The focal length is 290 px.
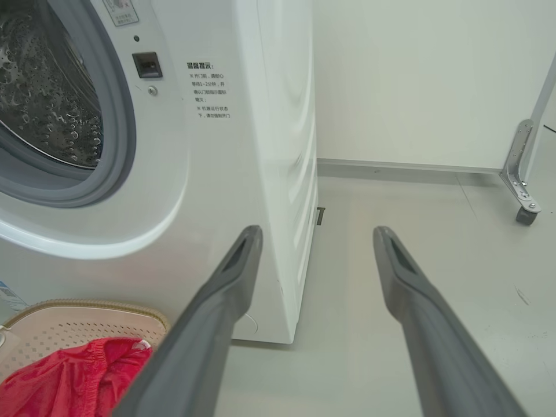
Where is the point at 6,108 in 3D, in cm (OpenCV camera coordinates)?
(-40.7, -15.0, 44.9)

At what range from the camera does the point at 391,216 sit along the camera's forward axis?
0.755 metres

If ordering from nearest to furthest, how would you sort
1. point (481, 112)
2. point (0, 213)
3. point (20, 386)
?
point (20, 386) < point (0, 213) < point (481, 112)

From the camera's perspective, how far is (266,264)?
0.349 m

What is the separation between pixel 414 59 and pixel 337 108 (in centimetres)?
22.0

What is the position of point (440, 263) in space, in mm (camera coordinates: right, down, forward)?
(363, 123, 611)

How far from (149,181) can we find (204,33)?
176 mm

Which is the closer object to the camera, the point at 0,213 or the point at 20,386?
the point at 20,386

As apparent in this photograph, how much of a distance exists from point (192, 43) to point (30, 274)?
47.3cm

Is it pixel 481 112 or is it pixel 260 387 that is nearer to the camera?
pixel 260 387

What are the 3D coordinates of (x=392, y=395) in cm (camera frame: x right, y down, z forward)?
(17.2, 28.2, 41.5)

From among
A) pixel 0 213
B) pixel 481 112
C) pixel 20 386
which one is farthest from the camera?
pixel 481 112

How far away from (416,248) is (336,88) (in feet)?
1.489

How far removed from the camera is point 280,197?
33.9 centimetres

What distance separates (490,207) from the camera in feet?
2.452

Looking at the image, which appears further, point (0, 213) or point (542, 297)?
point (542, 297)

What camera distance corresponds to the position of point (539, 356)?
0.426 meters

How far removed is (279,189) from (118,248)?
0.769 ft

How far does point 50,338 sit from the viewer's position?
470 mm

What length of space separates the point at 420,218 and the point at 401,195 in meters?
0.114

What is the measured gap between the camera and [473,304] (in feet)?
1.709

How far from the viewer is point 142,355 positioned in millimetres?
442

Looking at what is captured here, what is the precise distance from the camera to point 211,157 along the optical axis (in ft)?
0.882
